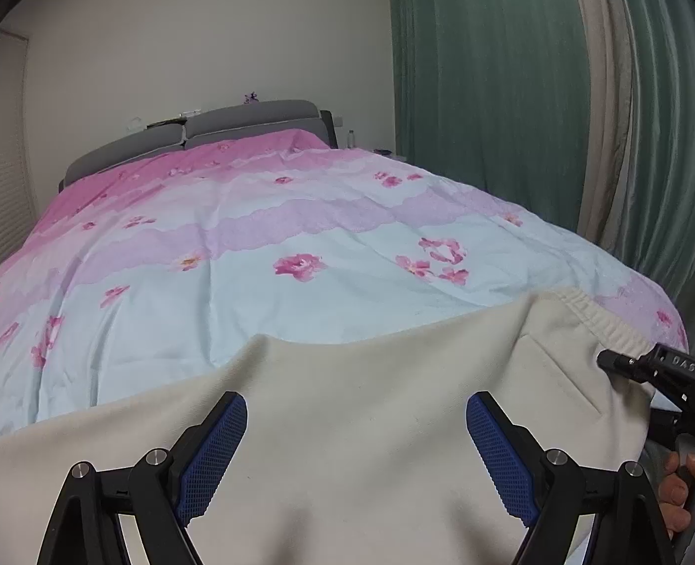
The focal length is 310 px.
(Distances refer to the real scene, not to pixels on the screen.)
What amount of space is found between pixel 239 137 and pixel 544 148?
1616 millimetres

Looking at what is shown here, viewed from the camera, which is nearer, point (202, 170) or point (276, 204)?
point (276, 204)

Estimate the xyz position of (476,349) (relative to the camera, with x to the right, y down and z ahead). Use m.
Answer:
(0.106, 0.053, 0.232)

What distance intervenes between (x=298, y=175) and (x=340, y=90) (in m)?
1.663

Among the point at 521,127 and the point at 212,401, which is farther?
the point at 521,127

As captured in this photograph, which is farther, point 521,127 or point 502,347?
point 521,127

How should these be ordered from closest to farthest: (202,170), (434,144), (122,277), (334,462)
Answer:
1. (334,462)
2. (122,277)
3. (202,170)
4. (434,144)

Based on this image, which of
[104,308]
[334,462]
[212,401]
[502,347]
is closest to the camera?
[334,462]

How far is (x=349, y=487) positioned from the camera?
14.8cm

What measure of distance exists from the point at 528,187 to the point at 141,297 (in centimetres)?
158.6

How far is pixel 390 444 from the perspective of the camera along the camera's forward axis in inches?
6.69

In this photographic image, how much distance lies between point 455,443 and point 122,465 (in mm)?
244

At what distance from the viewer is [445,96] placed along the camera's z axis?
155.3 cm

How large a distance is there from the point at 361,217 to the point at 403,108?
195.5cm

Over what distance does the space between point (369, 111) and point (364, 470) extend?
2443 millimetres

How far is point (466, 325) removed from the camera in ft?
0.838

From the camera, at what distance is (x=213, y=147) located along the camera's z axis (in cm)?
133.7

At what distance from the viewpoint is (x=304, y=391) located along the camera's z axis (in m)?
0.203

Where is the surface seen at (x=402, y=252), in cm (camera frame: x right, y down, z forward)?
(7.3, -4.1, 40.2)

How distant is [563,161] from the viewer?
1.032 meters

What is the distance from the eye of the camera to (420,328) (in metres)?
0.250

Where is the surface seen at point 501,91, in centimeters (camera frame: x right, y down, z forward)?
(77.1, -100.8, 120.0)

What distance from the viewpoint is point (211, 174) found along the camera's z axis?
954 millimetres
